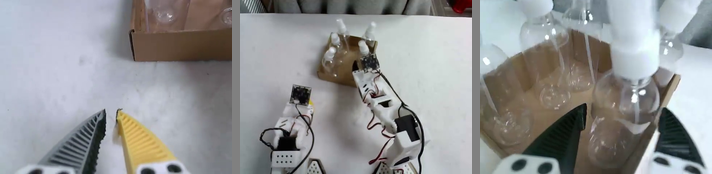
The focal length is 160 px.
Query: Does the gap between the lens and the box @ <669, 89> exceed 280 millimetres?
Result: No.
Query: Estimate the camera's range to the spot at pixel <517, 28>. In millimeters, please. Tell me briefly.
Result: Measured from the camera, the spot at pixel <517, 28> is 310 millimetres away.
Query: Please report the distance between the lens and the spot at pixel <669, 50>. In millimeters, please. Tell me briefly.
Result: The depth of the spot at pixel <669, 50> is 133 millimetres.
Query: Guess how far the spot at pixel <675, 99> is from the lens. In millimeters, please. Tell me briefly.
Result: Looking through the camera, the spot at pixel <675, 99> is about 238 millimetres away.
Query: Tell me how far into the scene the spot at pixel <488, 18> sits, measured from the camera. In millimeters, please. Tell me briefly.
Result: The distance from the camera to the spot at pixel <488, 18> is 320 millimetres.
